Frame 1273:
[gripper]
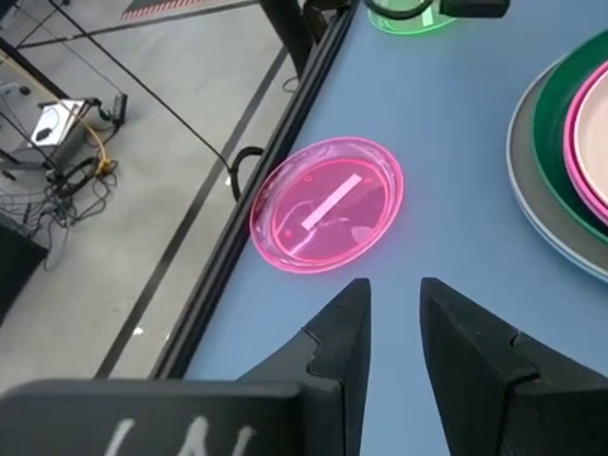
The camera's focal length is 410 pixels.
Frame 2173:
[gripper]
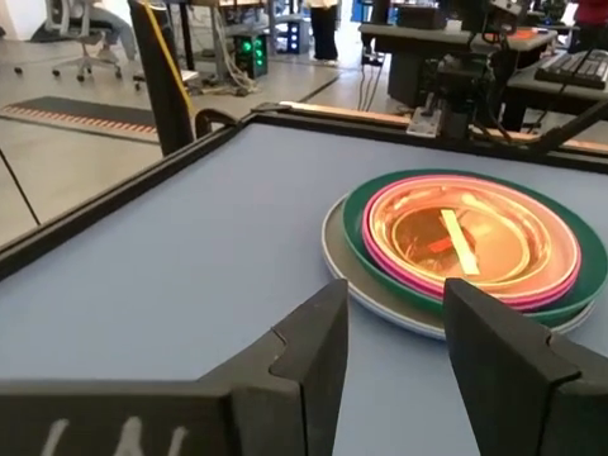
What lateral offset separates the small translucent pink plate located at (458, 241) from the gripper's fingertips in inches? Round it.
right 3 inches
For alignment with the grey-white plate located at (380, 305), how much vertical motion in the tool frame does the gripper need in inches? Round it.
down 4 inches
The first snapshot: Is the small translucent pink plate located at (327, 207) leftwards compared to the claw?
yes
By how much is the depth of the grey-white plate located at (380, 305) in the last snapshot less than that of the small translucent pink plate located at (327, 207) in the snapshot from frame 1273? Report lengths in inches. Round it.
3 inches
